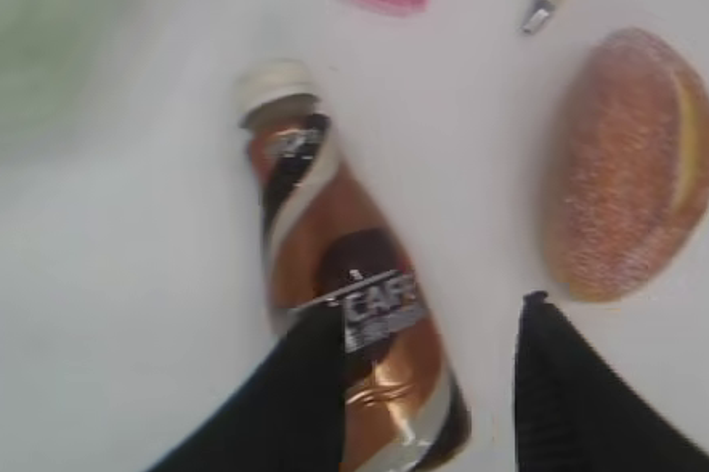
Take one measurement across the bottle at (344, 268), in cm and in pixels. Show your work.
Real size ≈ 5.2 cm
Edge pixels: (270, 298), (401, 246)
Size in the image = √((401 - 270)² + (298 - 246)²) = 141 px
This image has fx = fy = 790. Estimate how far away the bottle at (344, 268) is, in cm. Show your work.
Distance from the camera = focal length · real size / size in the image = 790 · 5.2 / 141 = 29.1 cm
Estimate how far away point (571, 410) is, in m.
0.088
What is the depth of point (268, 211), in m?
0.300
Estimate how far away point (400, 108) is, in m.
0.353
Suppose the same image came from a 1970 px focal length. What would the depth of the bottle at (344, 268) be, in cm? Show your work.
Distance from the camera = focal length · real size / size in the image = 1970 · 5.2 / 141 = 72.7 cm
